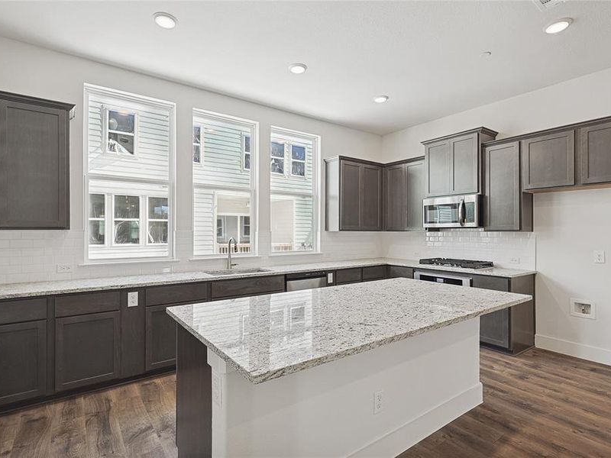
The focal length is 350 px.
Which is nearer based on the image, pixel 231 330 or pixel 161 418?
pixel 231 330

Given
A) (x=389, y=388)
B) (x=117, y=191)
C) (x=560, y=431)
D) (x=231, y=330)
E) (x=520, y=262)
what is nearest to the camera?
(x=231, y=330)

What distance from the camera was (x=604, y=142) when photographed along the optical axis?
335 cm

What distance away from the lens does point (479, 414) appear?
2.57 meters

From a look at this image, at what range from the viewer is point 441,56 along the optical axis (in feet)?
10.8

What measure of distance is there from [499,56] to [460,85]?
68 centimetres

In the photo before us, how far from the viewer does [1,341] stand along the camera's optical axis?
8.22 ft

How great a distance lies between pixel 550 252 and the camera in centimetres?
401

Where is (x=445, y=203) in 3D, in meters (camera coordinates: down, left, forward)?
(-0.33, -1.80, 4.56)

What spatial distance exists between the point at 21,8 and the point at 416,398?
390cm

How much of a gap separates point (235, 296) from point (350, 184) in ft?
8.08

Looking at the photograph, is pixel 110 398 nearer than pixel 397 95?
Yes

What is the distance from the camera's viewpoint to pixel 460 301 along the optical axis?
2.23 m

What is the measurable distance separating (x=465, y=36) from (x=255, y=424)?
10.6ft

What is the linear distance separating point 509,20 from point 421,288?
2183 millimetres

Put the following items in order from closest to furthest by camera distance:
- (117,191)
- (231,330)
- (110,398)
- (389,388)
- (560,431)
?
(231,330)
(389,388)
(560,431)
(110,398)
(117,191)

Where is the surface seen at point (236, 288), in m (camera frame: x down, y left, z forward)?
(0.62, 0.72, 3.63)

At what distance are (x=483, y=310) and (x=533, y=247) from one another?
8.91 feet

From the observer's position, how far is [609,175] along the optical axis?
3.30m

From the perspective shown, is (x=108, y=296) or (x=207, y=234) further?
(x=207, y=234)

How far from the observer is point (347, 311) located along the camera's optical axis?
77.1 inches

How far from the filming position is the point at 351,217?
5149 millimetres

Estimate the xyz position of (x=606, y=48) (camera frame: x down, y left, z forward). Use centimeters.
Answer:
(-162, -270, 321)
